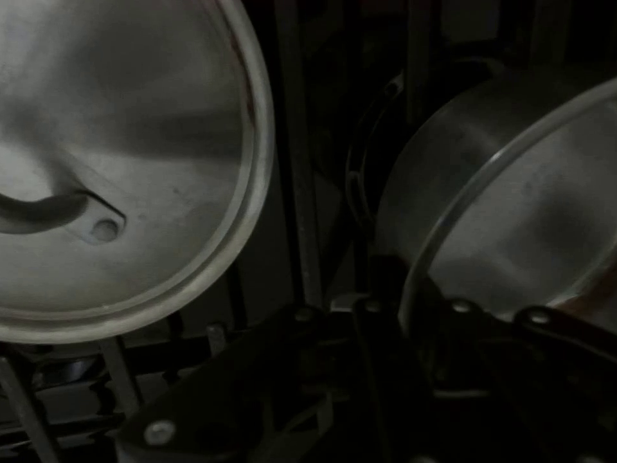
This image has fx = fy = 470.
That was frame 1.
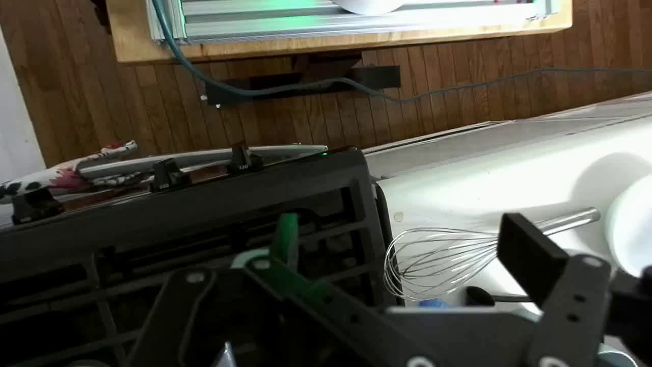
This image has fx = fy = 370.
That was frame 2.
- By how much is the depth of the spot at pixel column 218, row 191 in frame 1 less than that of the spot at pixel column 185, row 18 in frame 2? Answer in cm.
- 25.8 cm
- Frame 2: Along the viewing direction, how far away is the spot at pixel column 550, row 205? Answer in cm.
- 52.1 cm
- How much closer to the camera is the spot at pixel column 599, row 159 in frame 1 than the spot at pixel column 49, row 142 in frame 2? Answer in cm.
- 97.4 cm
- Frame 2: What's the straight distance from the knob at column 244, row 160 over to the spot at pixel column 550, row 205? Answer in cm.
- 42.5 cm
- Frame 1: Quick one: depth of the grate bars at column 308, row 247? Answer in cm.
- 21.8 cm
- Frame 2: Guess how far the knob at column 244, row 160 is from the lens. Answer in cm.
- 48.7 cm
